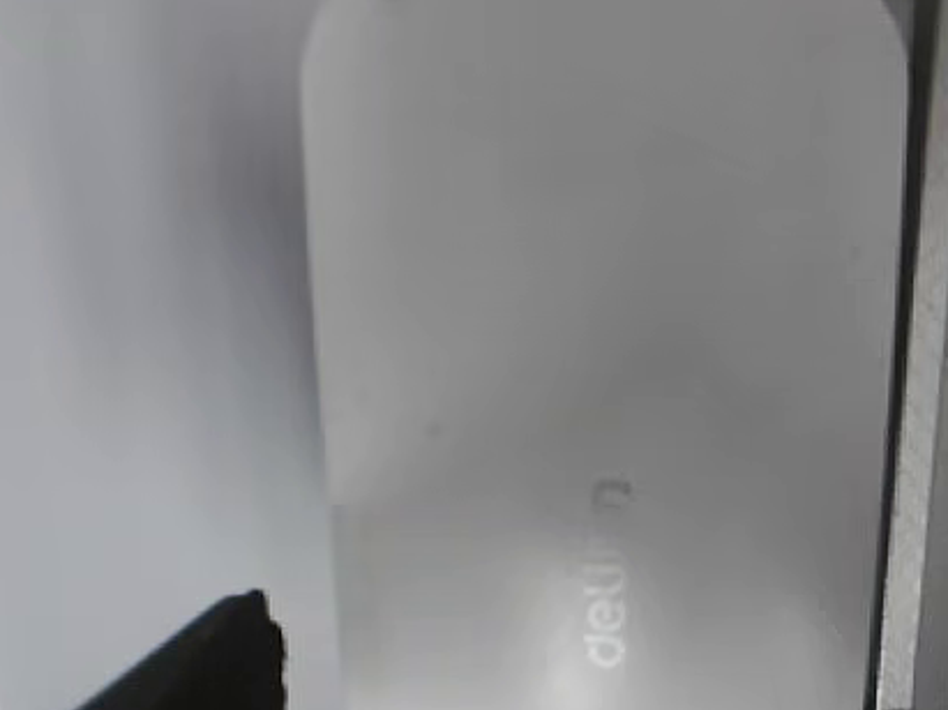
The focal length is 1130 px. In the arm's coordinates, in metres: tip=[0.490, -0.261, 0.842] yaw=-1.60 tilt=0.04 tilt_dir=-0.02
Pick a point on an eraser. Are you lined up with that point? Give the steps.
Eraser: at (610, 376)
Where the gripper would land: (612, 605)
Error right in the picture ≈ -0.001 m
Error up in the picture ≈ 0.027 m
Picture right, in the arm's axes = (cos(yaw), sin(yaw)) = (cos(-1.60), sin(-1.60)) = (-0.029, -1.000)
Picture up, in the arm's axes = (-sin(yaw), cos(yaw)) = (1.000, -0.029)
Move = error right · picture right + error up · picture up = -0.001 · (-0.029, -1.000) + 0.027 · (1.000, -0.029) = (0.027, 0.000) m
Goal = tip + move = (0.490, -0.261) + (0.027, 0.000) = (0.517, -0.261) m
Length of the move = √(0.027² + 0.000²) = 0.027 m
Lined up (within 0.02 m)? 0.027 ≥ 0.02, so no
